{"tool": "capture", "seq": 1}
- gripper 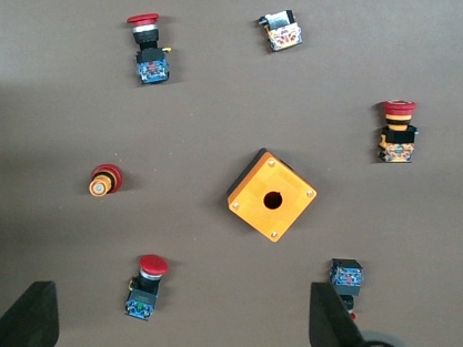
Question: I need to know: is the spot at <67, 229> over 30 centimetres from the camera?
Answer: yep

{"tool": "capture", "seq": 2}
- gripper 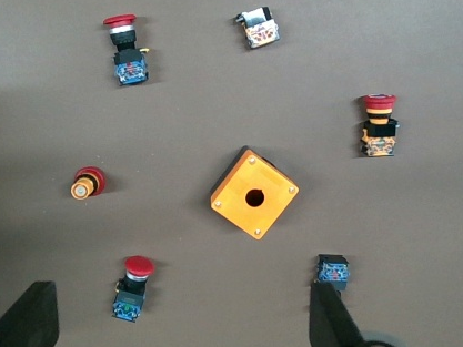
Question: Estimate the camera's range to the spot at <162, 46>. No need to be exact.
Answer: around 50 centimetres

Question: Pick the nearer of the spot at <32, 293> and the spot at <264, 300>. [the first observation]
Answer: the spot at <32, 293>

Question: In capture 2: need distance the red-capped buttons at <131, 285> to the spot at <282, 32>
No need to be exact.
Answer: around 36 centimetres

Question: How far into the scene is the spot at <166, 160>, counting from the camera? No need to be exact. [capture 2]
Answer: around 54 centimetres

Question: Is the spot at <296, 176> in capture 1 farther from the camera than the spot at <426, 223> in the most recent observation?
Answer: nope

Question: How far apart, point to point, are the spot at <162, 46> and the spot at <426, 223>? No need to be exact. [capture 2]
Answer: around 41 centimetres

